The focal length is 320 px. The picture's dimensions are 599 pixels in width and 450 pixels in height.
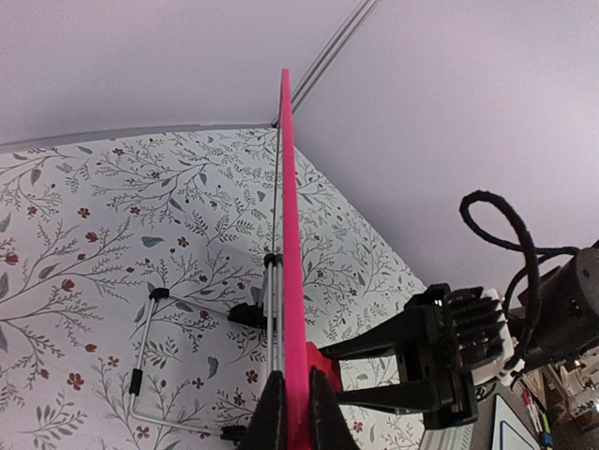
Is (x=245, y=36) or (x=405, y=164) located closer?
(x=245, y=36)

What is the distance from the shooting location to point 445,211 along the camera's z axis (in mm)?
740

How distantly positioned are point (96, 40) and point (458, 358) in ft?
1.702

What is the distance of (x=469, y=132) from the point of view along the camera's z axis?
663mm

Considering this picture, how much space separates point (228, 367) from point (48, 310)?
20.9cm

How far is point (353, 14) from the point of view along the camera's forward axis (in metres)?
0.706

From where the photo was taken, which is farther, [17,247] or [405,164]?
[405,164]

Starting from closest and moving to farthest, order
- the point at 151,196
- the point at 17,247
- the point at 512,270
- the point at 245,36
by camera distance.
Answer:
the point at 17,247
the point at 151,196
the point at 245,36
the point at 512,270

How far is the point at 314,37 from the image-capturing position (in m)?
0.695

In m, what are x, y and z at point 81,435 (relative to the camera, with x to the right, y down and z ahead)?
(-0.192, 0.187, 0.194)

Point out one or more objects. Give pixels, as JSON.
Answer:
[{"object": "wire stand", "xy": [137, 381]}]

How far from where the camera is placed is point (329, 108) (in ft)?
2.751

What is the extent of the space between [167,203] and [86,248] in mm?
151

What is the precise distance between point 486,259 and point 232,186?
0.627 m

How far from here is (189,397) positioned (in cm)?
28.6

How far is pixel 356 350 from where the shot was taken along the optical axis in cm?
19.7

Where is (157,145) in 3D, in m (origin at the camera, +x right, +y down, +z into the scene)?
(-0.251, -0.140, 0.517)

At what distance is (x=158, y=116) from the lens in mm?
554
